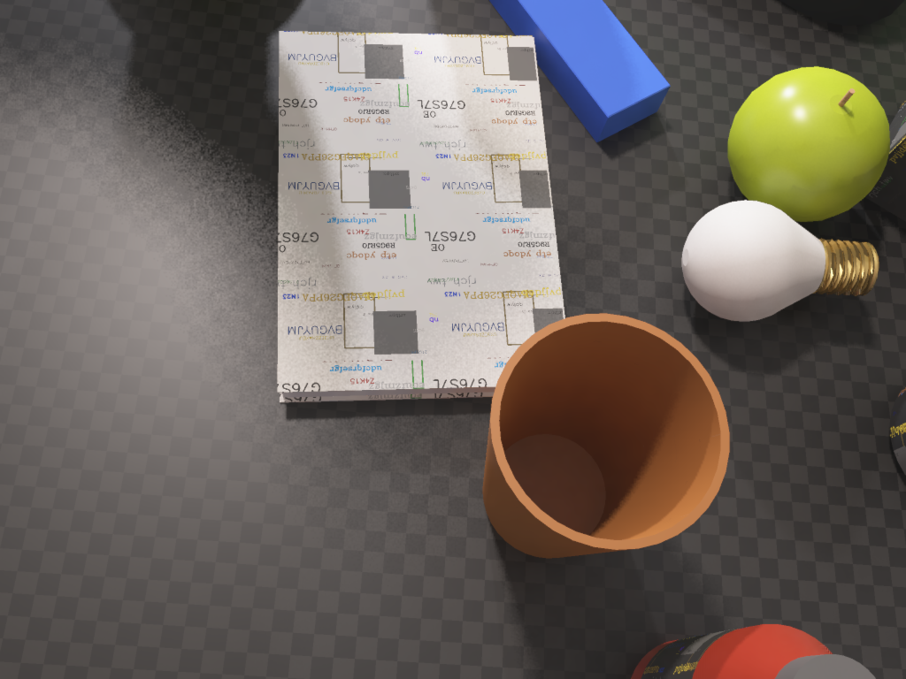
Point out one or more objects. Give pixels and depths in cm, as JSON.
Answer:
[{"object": "book", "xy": [410, 214], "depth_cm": 43.8}, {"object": "bulb", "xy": [768, 263], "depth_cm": 40.6}]

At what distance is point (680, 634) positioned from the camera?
39.8 centimetres

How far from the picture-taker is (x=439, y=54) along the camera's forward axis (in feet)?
1.550

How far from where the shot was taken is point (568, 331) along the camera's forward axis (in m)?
0.329

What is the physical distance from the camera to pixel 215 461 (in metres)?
0.403

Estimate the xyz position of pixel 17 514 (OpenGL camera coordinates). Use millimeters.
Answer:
(-179, -72, -387)

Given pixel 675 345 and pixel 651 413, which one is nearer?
pixel 675 345

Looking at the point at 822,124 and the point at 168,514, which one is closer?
the point at 168,514

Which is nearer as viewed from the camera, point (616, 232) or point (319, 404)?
point (319, 404)

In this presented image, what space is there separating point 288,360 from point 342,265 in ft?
0.167

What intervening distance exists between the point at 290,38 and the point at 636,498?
27.8 cm

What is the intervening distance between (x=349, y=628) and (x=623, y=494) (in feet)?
0.412

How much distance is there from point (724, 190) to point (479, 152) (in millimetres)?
129

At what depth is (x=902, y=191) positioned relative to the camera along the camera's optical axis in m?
0.469

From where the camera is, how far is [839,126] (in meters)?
0.419

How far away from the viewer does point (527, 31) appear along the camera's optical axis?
0.487 meters

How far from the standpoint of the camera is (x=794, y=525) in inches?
16.54

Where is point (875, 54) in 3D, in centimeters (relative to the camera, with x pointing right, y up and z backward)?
(23.5, 15.8, -52.2)
